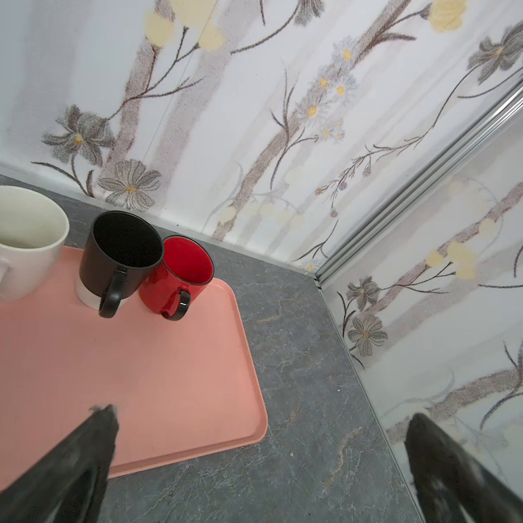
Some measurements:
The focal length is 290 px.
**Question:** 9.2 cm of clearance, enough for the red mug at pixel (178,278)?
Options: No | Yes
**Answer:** Yes

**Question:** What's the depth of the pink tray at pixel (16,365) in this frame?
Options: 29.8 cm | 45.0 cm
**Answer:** 29.8 cm

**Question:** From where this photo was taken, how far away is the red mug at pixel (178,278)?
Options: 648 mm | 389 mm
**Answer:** 389 mm

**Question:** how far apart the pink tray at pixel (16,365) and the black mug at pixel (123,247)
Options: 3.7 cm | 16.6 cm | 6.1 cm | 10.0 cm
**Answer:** 16.6 cm

